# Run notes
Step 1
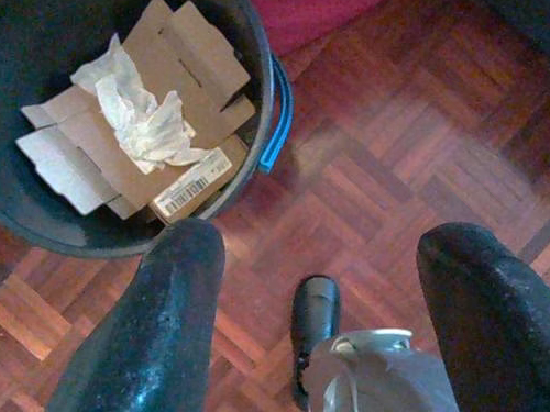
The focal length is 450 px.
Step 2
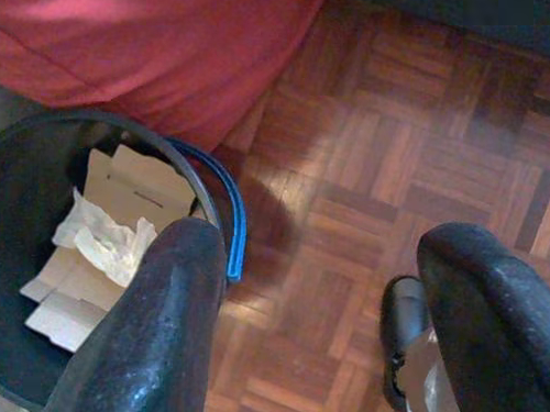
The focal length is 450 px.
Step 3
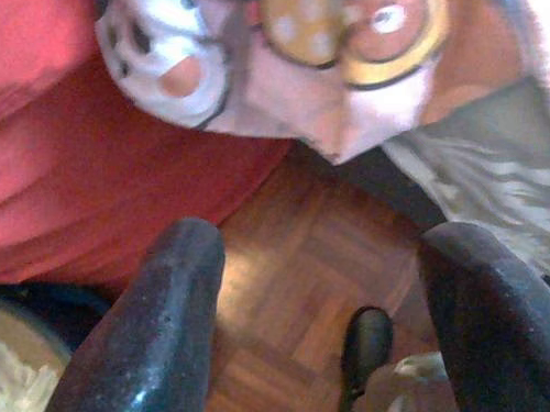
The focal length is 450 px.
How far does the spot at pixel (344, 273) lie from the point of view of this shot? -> 65.3 cm
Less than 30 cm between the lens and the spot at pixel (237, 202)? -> no
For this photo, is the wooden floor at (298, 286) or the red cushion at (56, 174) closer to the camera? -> the red cushion
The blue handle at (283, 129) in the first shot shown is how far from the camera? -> 40.0 cm
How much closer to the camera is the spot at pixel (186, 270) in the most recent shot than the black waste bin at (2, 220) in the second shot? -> 40.4 cm
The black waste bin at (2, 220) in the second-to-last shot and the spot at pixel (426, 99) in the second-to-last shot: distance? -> 56.5 cm
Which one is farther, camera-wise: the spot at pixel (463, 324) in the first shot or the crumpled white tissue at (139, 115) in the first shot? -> the crumpled white tissue at (139, 115) in the first shot
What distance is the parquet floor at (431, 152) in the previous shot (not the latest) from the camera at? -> 64.6 cm
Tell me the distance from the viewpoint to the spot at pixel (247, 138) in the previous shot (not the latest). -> 68.1 cm
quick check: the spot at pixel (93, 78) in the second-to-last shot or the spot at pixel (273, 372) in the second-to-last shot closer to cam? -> the spot at pixel (93, 78) in the second-to-last shot
